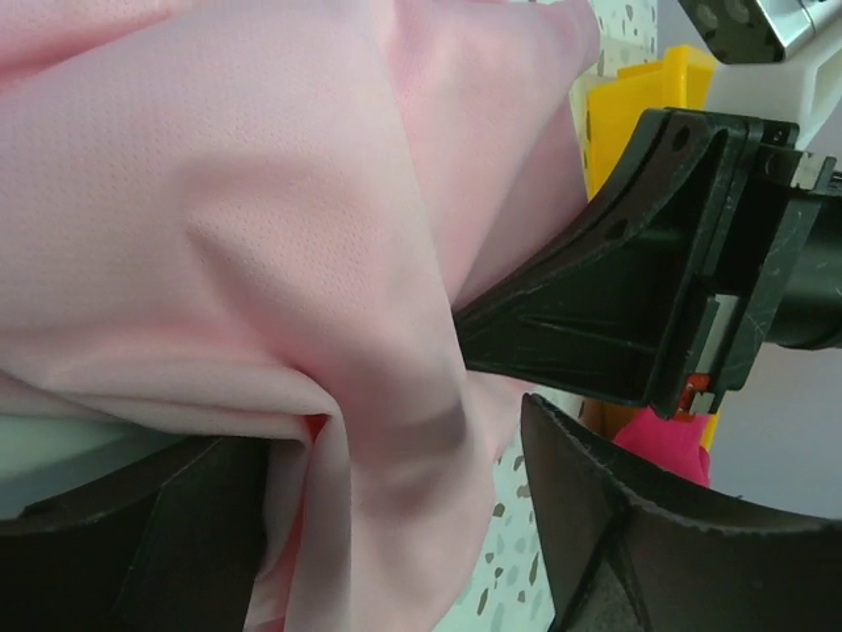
Query: In the approach direction, what's the distance between the fingertips and the cloth at (258,194)?
Result: 7 mm
Query: Quick one: lateral offset from the jaws to the cloth at (258,194)?
[A] left: 26 mm
[B] right: 26 mm
Result: A
